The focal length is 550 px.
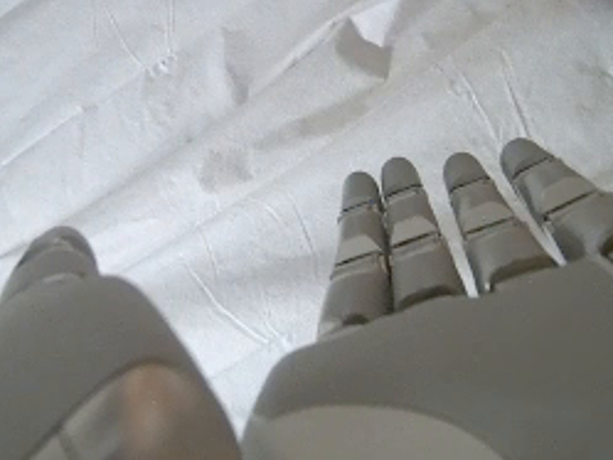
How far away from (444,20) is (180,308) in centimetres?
44.7

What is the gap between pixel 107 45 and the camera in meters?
0.716

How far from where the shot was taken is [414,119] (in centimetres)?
61.4

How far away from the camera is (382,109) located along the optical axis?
2.027 ft

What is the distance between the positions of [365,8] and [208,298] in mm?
373

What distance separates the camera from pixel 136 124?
0.717 metres

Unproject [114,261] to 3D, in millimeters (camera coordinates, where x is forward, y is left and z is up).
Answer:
(712, 255, -36)

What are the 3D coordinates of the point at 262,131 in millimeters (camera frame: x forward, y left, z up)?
(638, 54, 109)

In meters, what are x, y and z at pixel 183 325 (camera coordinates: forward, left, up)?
(0.688, 0.156, -0.107)

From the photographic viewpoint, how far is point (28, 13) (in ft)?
2.477

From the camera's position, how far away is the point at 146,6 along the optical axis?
69.8 cm

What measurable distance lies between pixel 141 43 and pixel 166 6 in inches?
2.23

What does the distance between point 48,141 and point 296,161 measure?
376 millimetres

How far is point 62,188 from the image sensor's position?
74.3 centimetres

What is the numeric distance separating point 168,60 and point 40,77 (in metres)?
0.203

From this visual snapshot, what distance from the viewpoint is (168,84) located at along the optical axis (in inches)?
27.79

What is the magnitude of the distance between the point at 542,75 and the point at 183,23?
0.440 meters

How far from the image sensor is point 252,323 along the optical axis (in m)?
0.661
